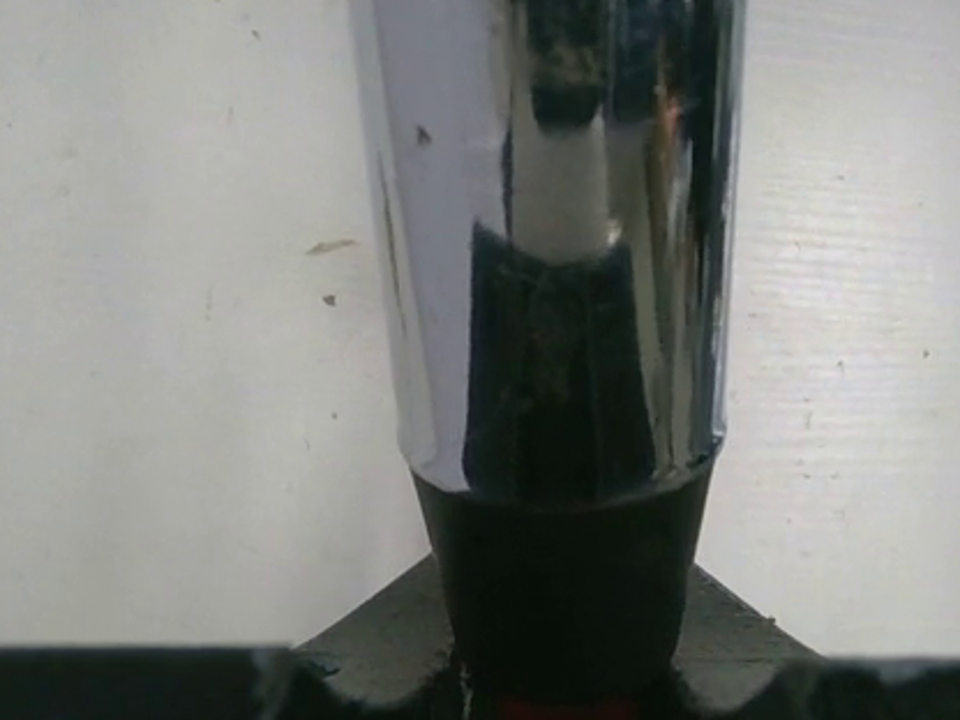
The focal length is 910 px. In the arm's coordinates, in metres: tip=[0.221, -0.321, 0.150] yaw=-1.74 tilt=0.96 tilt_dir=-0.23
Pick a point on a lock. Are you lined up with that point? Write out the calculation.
Lock: pixel (545, 174)
Spot straight below the gripper: (567, 499)
Offset right in the picture ~ -0.008 m
Offset up in the picture ~ 0.024 m
Picture right, in the arm's axes = (cos(yaw), sin(yaw)) = (cos(-1.74), sin(-1.74)) = (-0.168, -0.986)
Picture up, in the arm's axes = (-sin(yaw), cos(yaw)) = (0.986, -0.168)
Move = offset right * picture right + offset up * picture up = -0.008 * (-0.168, -0.986) + 0.024 * (0.986, -0.168) = (0.025, 0.004) m
Target = tip + move = (0.221, -0.321) + (0.025, 0.004) = (0.246, -0.317) m
Length of the move = sqrt(0.025**2 + 0.004**2) = 0.025 m
Lined up (within 0.02 m)? 0.025 >= 0.02, so no
